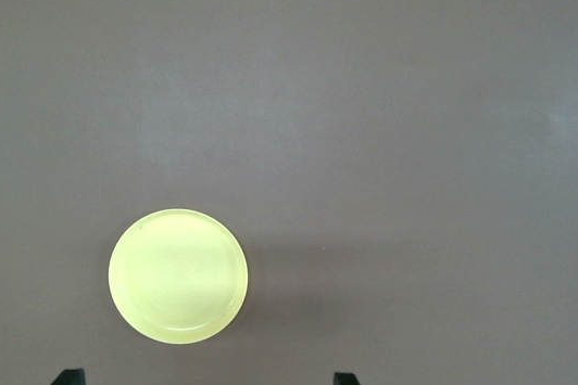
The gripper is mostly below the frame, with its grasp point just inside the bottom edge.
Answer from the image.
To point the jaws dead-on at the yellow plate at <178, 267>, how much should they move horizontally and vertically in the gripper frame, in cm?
Left 7.0 centimeters, down 4.2 centimeters
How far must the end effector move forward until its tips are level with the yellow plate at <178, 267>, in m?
About 0.412 meters
